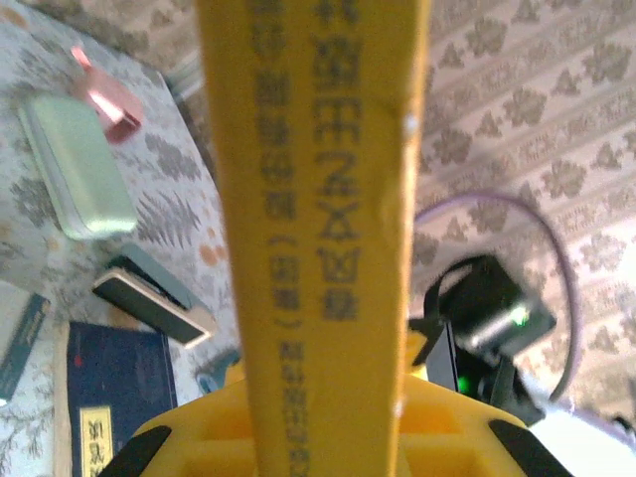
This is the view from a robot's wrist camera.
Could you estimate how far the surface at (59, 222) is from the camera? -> Roughly 0.402 m from the viewpoint.
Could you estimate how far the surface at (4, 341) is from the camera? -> Roughly 0.299 m from the viewpoint.
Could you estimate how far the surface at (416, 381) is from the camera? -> Roughly 0.079 m from the viewpoint.
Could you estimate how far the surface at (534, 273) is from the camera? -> Roughly 0.687 m from the viewpoint.
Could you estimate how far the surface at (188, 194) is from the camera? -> Roughly 0.659 m from the viewpoint.
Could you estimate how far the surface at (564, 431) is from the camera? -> Roughly 0.347 m from the viewpoint.
